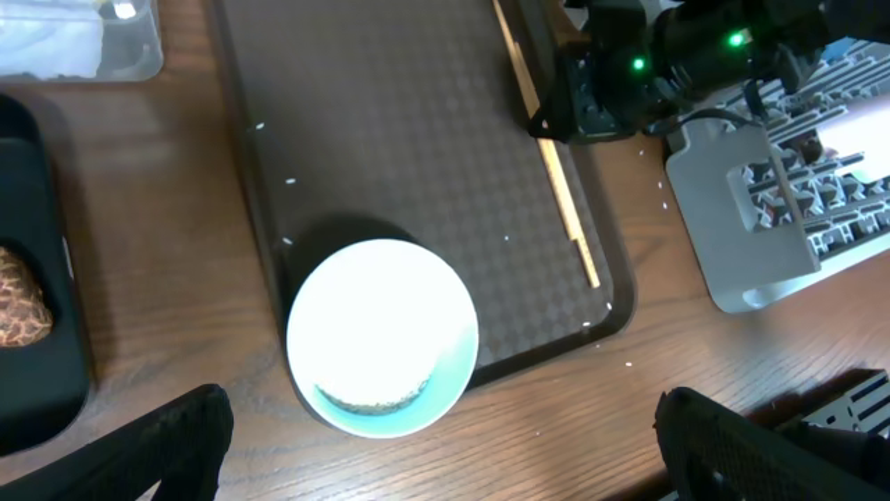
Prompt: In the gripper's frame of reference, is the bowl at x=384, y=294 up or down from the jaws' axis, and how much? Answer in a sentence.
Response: The gripper's vertical error to the bowl at x=384, y=294, expressed in its own frame, is 93 millimeters down.

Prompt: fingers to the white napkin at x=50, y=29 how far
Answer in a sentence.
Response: The white napkin is 292 millimeters away.

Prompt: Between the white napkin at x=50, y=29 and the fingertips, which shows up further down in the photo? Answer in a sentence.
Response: The fingertips are further down in the photo.

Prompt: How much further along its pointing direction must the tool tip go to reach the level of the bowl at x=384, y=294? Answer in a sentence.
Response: It's 198 millimeters.

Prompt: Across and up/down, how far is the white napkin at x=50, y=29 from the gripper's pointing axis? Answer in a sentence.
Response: Go 209 millimeters to the left and 73 millimeters up.

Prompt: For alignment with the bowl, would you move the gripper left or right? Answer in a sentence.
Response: The answer is left.

